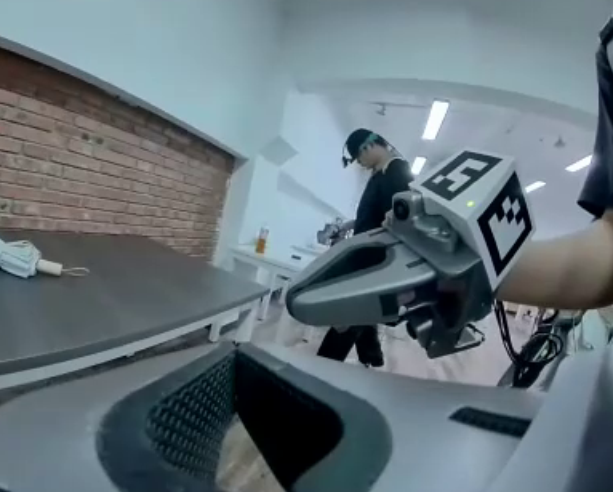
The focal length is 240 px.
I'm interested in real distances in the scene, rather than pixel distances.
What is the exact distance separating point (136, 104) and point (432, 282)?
1.372 m

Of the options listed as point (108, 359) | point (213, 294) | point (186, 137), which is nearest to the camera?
point (108, 359)

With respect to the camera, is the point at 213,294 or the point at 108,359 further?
the point at 213,294

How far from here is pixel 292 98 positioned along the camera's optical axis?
173.7cm

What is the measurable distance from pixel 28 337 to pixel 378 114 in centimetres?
452.7

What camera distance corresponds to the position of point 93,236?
2.650 feet

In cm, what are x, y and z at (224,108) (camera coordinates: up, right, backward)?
(89.2, -48.7, -134.4)

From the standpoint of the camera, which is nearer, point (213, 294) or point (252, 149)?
point (213, 294)

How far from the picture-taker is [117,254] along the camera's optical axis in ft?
2.371

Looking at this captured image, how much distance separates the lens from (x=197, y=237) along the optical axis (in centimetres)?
160.0

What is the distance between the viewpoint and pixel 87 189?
2.527 feet

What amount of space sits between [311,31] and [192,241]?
2028mm

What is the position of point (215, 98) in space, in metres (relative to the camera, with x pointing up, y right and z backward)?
(0.908, -0.516, -1.243)

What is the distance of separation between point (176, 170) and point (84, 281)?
3.345ft

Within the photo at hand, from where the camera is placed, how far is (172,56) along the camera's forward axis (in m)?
0.873

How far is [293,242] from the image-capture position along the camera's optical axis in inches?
116.41

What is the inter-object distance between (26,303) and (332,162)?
3861 millimetres

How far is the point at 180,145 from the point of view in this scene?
4.061ft

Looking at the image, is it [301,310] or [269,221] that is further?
[269,221]

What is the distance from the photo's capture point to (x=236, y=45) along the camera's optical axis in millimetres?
1277

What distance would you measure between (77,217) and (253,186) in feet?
4.076

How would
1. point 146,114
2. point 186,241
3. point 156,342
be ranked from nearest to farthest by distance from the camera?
point 156,342
point 146,114
point 186,241

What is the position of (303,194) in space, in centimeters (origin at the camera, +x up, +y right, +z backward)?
(62.4, -2.7, -294.1)
